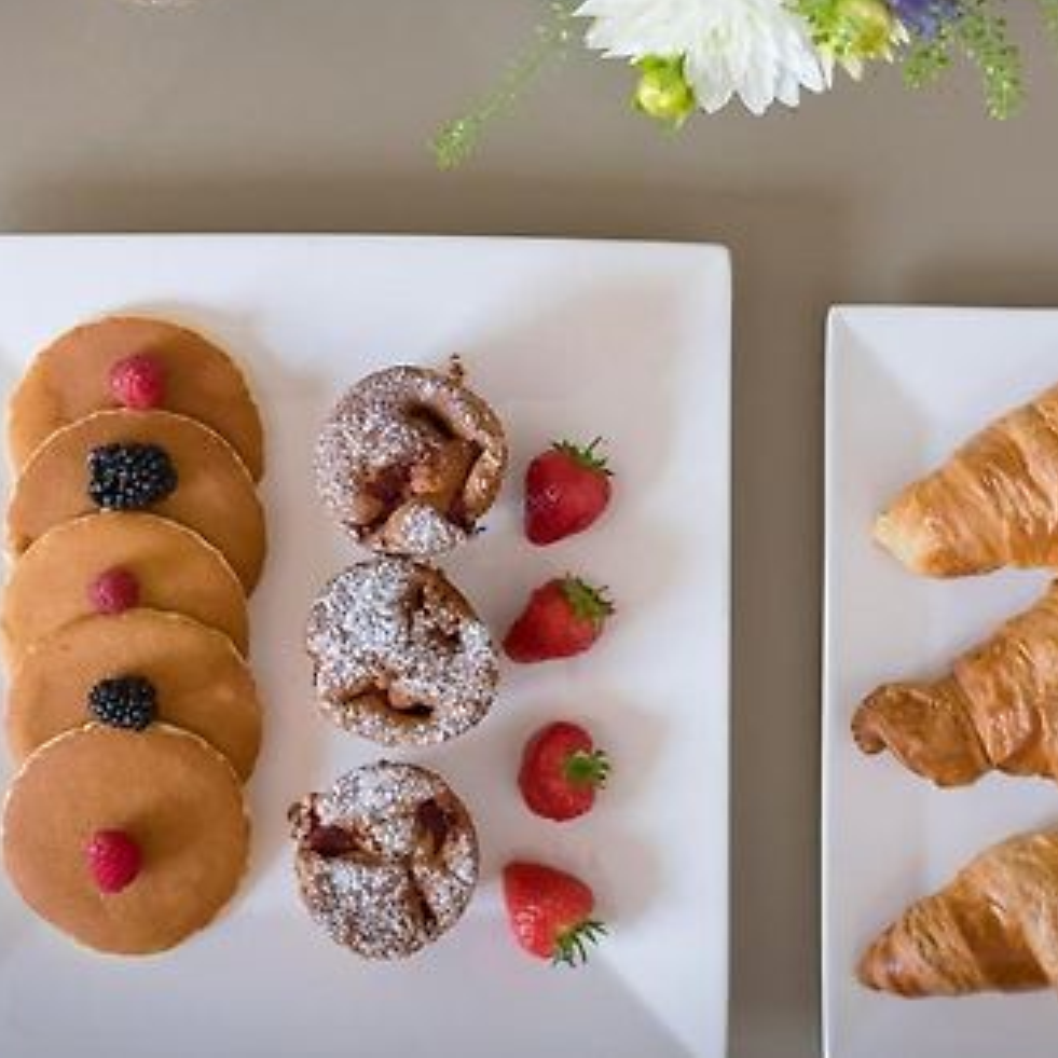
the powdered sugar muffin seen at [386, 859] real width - 62 mm
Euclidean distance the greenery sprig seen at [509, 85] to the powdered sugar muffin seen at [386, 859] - 257 mm
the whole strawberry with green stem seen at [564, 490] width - 27 mm
